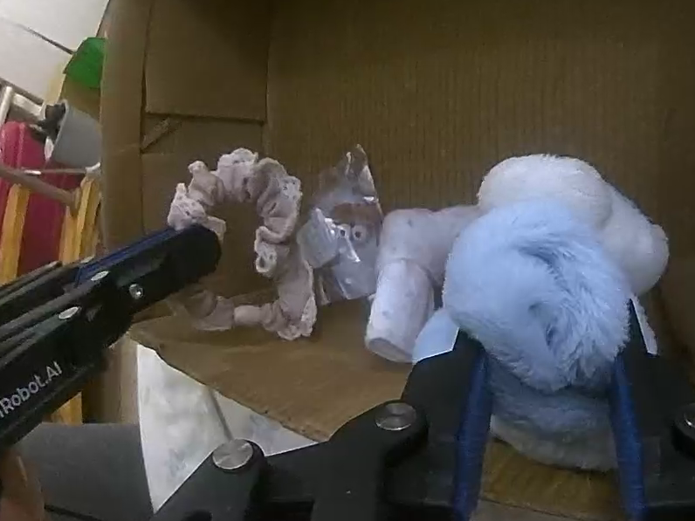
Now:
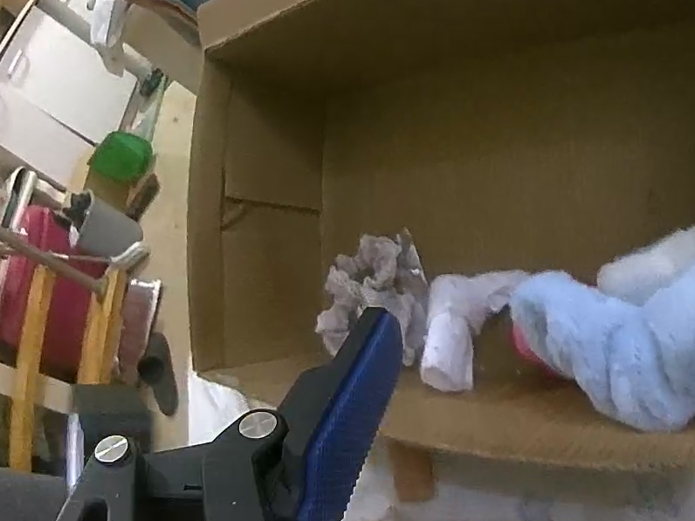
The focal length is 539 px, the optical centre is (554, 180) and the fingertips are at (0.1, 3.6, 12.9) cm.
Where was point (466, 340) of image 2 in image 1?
[426, 300]
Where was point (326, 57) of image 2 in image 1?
out of view
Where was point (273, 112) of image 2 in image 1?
[208, 5]
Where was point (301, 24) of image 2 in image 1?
out of view
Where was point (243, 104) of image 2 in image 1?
out of view
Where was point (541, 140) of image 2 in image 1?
[532, 39]
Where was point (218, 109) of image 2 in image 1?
[139, 6]
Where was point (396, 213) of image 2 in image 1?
[353, 127]
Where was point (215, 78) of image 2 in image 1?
out of view
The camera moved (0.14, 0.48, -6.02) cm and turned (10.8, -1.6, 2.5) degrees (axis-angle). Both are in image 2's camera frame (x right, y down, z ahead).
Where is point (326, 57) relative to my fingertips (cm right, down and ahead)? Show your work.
In image 1: out of view, so can't triangulate
Estimated depth ≈ 27.8 cm
Right of the camera ≈ -12.9 cm
Down from the camera ≈ -6.9 cm
Offset = (right, down, depth) - fingertips = (-12.9, -6.9, 27.8) - (0.1, 3.6, 12.9) = (-13.0, -10.5, 14.9) cm
Is that point where the fingertips would close? no
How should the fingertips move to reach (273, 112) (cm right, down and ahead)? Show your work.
In image 1: (208, 5)
Lens distortion: too large to triangulate
Estimated depth ≈ 30.1 cm
Right of the camera ≈ -17.5 cm
Down from the camera ≈ -4.3 cm
Offset = (right, down, depth) - fingertips = (-17.5, -4.3, 30.1) - (0.1, 3.6, 12.9) = (-17.6, -7.9, 17.2) cm
Is that point where the fingertips would close? no
